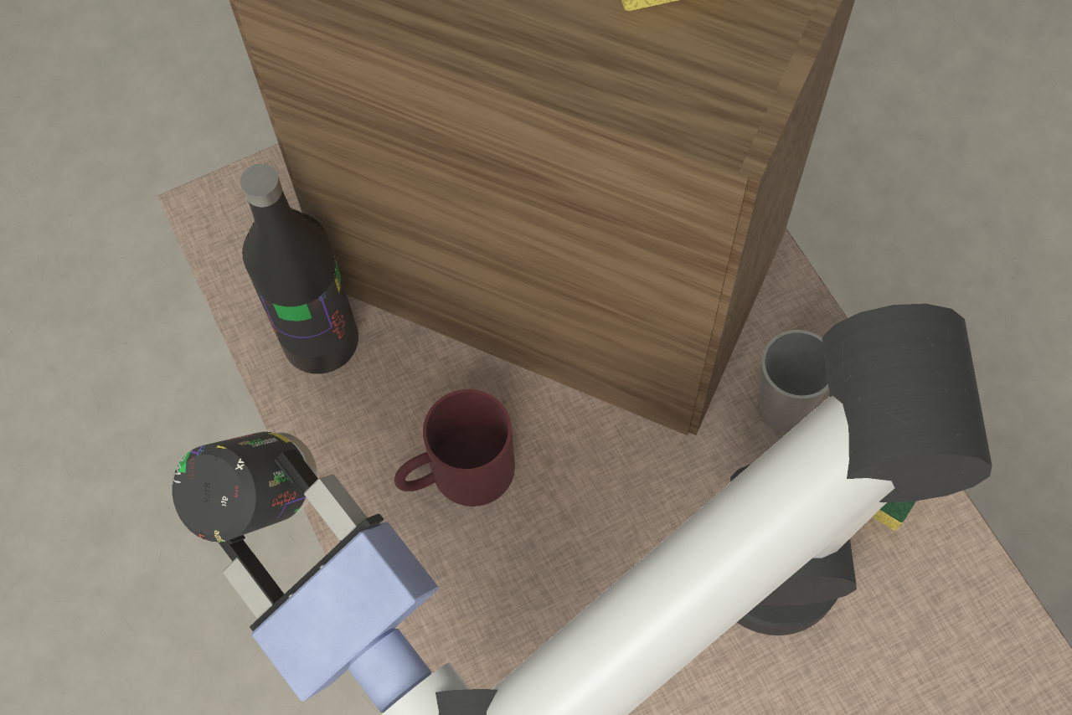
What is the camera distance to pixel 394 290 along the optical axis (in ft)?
4.323

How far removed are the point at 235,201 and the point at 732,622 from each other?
76.4 cm

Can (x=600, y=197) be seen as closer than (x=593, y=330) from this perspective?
Yes

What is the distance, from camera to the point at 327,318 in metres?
1.256

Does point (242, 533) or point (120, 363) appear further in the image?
point (120, 363)

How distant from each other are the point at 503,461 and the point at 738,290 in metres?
0.273

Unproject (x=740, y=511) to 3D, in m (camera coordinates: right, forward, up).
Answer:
(0.132, 0.885, -0.099)

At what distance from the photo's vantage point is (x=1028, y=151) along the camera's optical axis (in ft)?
7.741

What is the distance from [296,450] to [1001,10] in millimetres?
1919

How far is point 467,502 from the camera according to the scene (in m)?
1.281

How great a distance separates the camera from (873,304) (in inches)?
88.47

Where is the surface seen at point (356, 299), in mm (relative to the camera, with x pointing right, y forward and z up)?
(-180, 1381, 58)

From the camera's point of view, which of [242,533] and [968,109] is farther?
[968,109]

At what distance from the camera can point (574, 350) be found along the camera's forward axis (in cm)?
125.4

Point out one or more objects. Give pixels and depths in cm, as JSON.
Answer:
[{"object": "mug", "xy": [465, 444], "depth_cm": 131.1}, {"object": "jar", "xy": [238, 486], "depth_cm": 93.9}]

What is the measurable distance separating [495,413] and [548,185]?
307mm

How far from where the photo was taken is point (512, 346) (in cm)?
131.0

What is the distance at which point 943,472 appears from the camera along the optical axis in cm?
86.6
